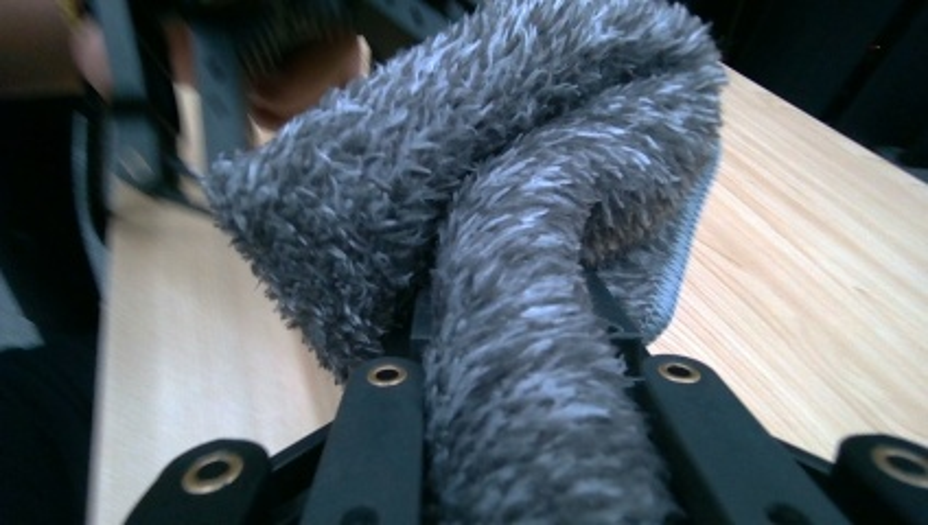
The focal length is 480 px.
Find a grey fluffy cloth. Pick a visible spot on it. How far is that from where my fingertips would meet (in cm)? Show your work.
Where the fingertips would meet: pixel (500, 290), depth ≈ 11.2 cm
Grey fluffy cloth: pixel (504, 167), depth ≈ 8.8 cm
Ahead = object depth - fingertip depth = 8.8 - 11.2 = -2.4 cm
Right of the fingertips ≈ -0.1 cm
Down from the fingertips ≈ -2.4 cm
Distance = sqrt(ahead^2 + right^2 + down^2) = sqrt((-2.4)^2 + (-0.1)^2 + (-2.4)^2) = 3.4 cm
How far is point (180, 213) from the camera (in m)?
0.282
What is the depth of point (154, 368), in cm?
21.4
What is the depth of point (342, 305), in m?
0.093
